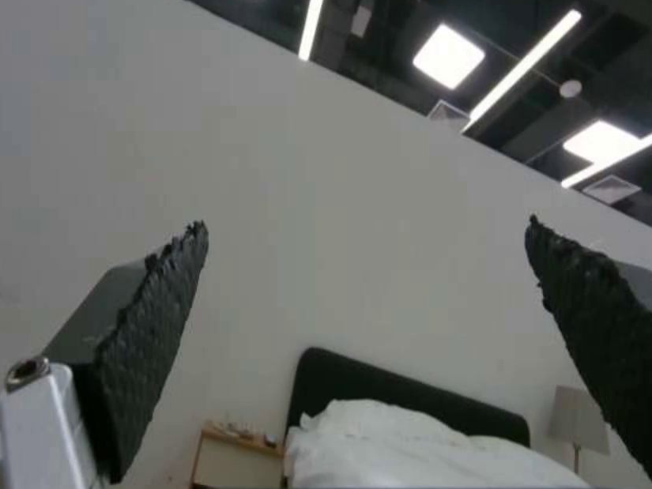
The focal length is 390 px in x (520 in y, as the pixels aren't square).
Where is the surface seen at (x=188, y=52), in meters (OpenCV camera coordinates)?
(-0.796, -0.839, 2.238)

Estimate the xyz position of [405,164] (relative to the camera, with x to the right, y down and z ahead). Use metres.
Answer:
(0.518, -0.390, 2.473)

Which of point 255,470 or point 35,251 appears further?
point 35,251

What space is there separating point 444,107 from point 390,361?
11.593ft

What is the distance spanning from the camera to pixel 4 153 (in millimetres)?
1958

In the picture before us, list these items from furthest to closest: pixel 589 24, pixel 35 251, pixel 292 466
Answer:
pixel 589 24, pixel 35 251, pixel 292 466

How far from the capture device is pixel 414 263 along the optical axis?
2396mm

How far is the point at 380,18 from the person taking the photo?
4391 mm

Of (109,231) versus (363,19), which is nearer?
(109,231)

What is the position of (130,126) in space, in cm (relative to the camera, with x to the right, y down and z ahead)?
(-106.1, -48.3, 210.8)

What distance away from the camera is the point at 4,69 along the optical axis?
6.590ft

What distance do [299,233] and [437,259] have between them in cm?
89.6

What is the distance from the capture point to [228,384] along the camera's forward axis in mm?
2041

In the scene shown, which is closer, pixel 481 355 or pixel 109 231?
pixel 109 231

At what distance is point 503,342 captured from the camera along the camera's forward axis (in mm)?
2466

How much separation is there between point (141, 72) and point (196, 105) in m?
0.32

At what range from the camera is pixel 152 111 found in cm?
214.4

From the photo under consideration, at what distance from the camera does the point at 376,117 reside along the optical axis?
2.47 meters

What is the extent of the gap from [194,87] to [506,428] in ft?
7.84

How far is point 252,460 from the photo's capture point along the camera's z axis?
1.72 metres

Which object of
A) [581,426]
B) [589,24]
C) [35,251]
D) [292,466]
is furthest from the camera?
[589,24]

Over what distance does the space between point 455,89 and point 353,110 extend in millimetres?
2979

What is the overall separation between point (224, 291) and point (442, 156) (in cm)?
154.3
